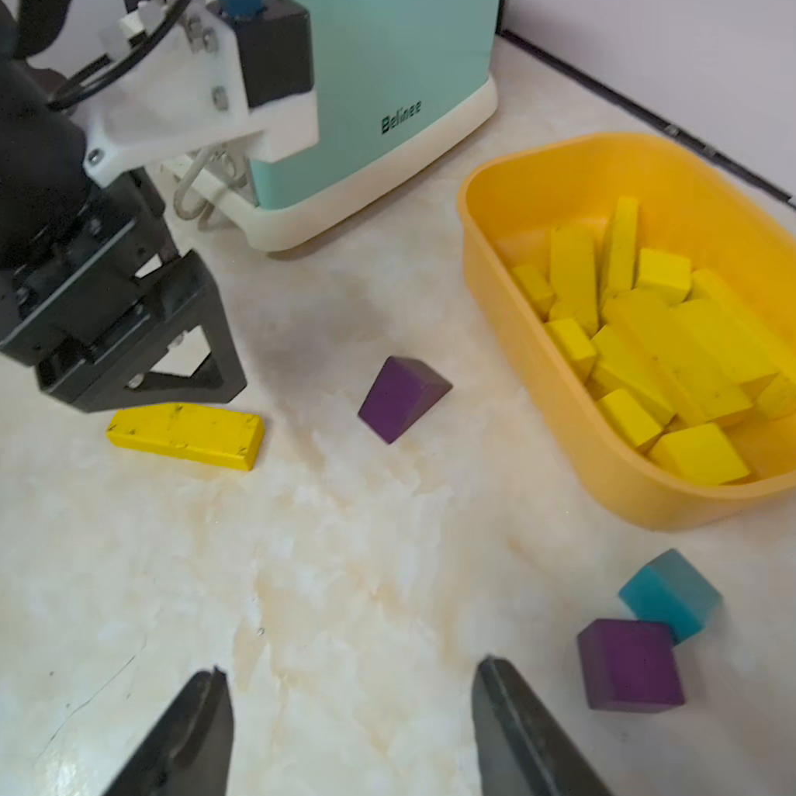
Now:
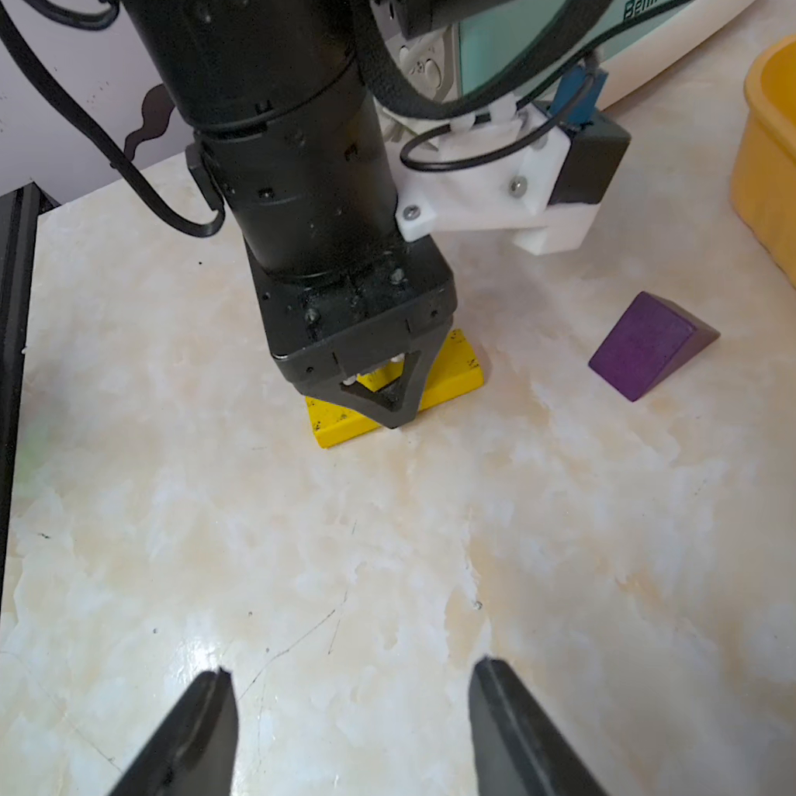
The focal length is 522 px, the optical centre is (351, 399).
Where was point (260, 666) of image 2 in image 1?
[60, 721]
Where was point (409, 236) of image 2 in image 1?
moved
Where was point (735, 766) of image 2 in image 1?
[446, 724]
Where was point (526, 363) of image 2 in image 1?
[309, 416]
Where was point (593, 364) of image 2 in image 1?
[361, 413]
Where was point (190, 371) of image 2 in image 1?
out of view
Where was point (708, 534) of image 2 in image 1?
[437, 546]
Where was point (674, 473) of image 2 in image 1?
[416, 501]
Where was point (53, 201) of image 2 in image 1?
out of view
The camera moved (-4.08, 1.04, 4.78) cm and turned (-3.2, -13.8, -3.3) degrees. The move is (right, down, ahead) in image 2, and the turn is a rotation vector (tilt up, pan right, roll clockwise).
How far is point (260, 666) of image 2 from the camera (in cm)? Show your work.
In image 1: (60, 721)
Lens distortion: small, but non-square pixels can throw off triangulation
Depth by eye ≈ 23.0 cm
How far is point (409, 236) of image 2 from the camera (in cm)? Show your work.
In image 1: it moved, so can't triangulate
Depth by eye ≈ 18.3 cm
